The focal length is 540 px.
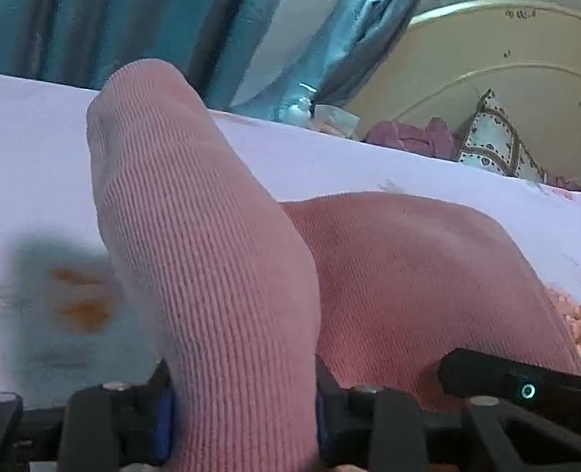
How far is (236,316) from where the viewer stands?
128 mm

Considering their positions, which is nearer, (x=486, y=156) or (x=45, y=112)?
(x=45, y=112)

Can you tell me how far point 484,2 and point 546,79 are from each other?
1.270 feet

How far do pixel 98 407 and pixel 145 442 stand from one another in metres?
0.017

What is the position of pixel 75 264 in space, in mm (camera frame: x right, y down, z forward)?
(-131, 17, 307)

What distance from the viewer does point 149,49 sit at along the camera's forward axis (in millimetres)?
1245

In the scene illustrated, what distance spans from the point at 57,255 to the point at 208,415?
0.228 metres

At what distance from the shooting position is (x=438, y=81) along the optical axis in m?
1.529

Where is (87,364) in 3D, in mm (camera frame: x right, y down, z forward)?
(-105, 67, 258)

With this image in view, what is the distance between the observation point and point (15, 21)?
105.8 centimetres

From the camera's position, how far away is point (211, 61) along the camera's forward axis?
128.0cm

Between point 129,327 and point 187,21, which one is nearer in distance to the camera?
point 129,327

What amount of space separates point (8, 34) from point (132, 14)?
0.306 metres

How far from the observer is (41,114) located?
41.4 cm

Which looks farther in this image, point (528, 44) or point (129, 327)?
point (528, 44)

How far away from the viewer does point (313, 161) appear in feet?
1.745

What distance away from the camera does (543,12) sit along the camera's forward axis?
144.9 cm
